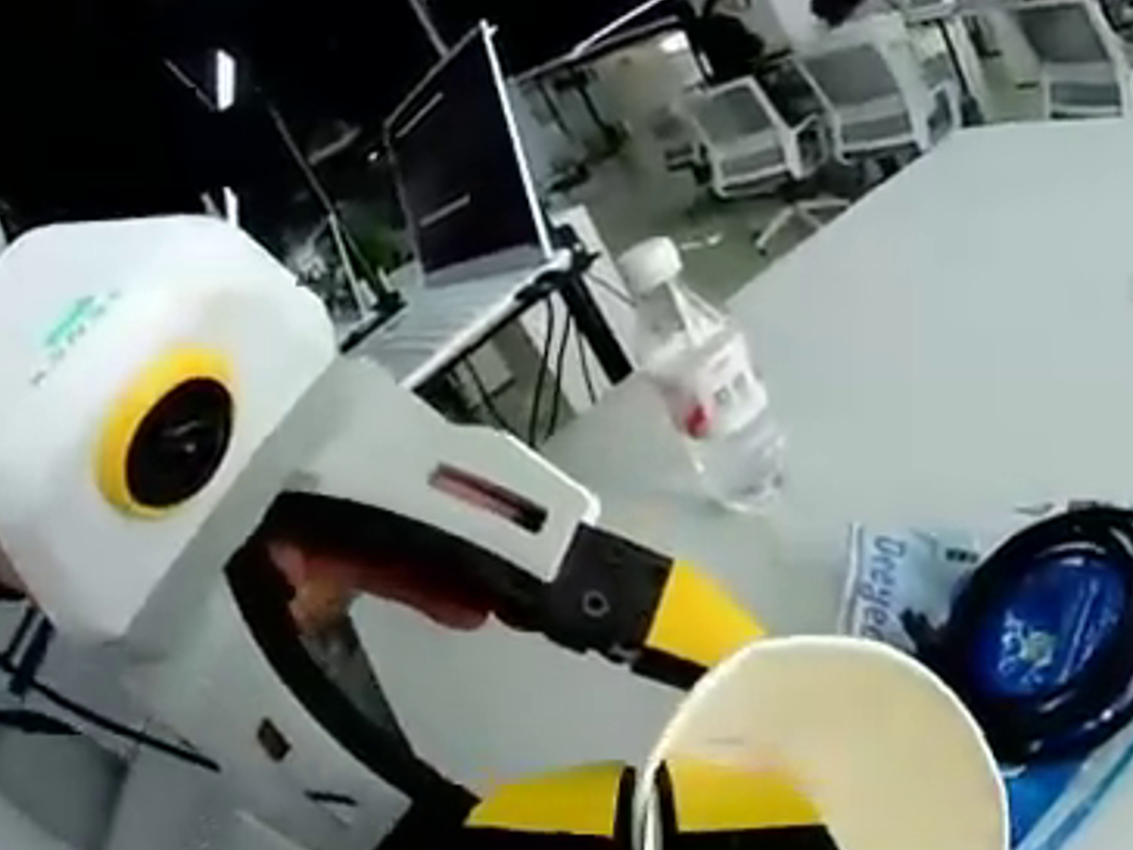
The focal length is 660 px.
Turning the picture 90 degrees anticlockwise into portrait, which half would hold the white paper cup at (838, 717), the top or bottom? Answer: Top.
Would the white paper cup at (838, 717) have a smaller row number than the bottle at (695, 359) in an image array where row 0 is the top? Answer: No.
